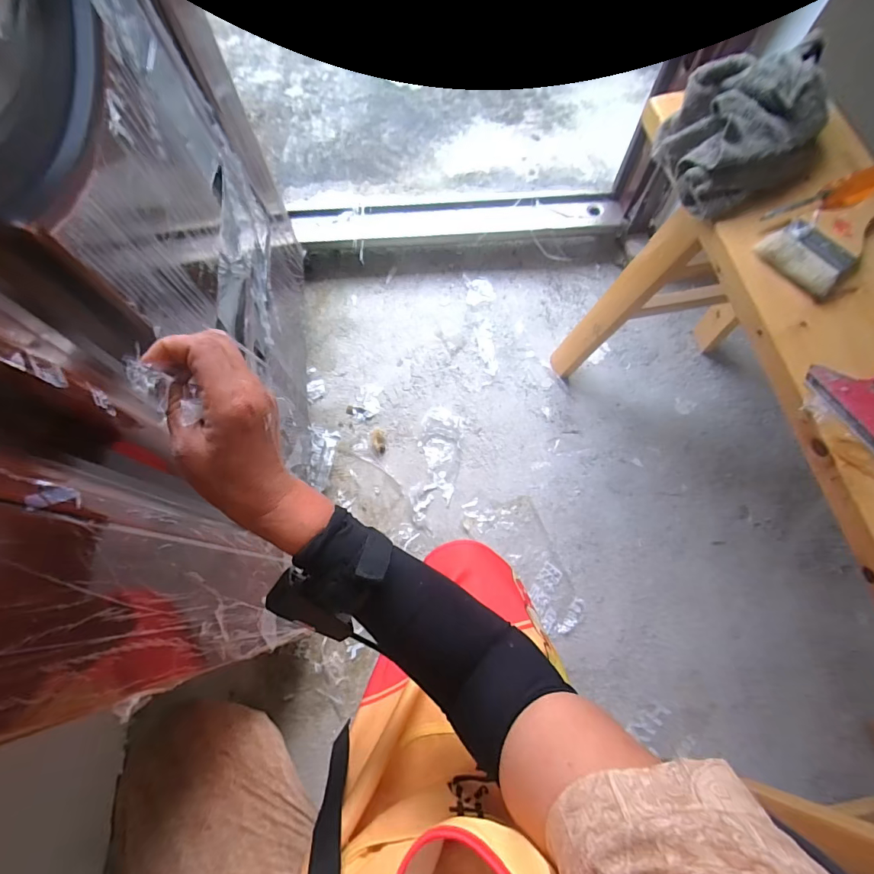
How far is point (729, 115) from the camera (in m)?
0.42
